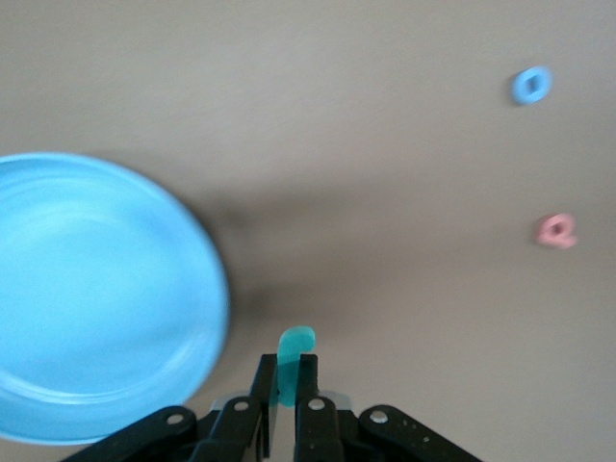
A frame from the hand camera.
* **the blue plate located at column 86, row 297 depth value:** 9.9 inches
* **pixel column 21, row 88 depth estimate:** 8.9 inches
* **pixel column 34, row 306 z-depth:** 9.8 inches
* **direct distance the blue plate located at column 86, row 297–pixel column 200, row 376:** 3.7 inches
